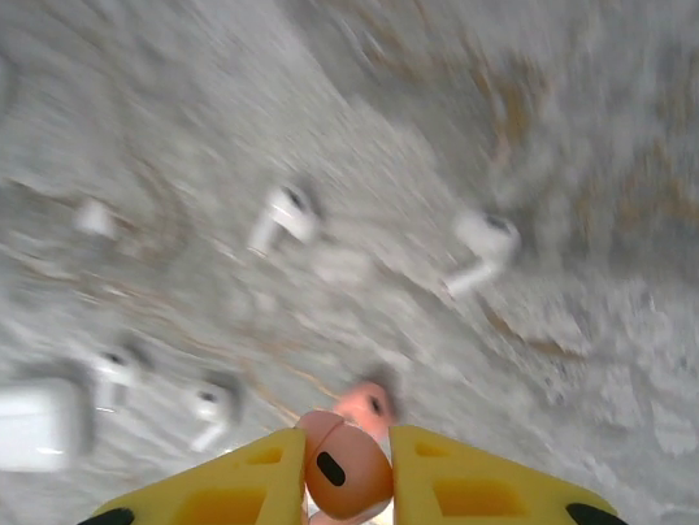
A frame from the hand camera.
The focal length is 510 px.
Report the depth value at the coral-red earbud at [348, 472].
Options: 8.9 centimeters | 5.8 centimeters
8.9 centimeters
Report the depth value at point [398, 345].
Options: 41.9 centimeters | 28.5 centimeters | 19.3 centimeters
19.3 centimeters
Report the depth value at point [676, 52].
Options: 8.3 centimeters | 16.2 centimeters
16.2 centimeters
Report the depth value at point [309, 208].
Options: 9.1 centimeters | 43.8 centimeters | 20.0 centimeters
20.0 centimeters
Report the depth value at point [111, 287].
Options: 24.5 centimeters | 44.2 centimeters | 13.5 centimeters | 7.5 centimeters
24.5 centimeters
